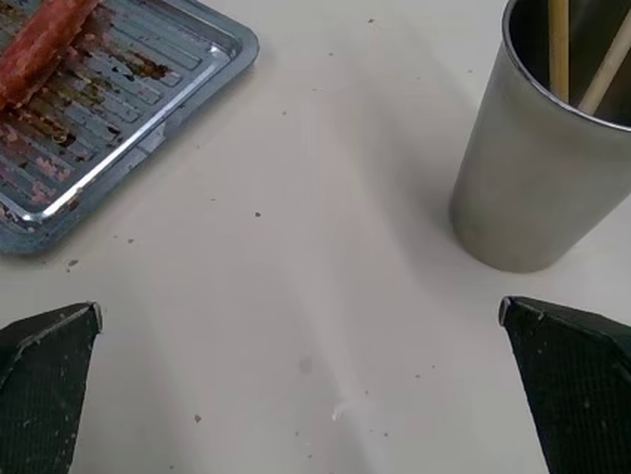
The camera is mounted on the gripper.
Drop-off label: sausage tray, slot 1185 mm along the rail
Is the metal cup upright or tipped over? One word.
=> Upright
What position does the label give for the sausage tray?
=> The label gives 1185 mm along the rail.
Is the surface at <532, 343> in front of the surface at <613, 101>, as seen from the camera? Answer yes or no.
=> Yes.
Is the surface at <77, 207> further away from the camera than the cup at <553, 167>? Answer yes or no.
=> Yes.
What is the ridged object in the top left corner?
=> A metal tray
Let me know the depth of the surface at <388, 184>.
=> 248 millimeters.
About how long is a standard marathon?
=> About 42.2 kilometres
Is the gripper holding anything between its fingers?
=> No, nothing is held.
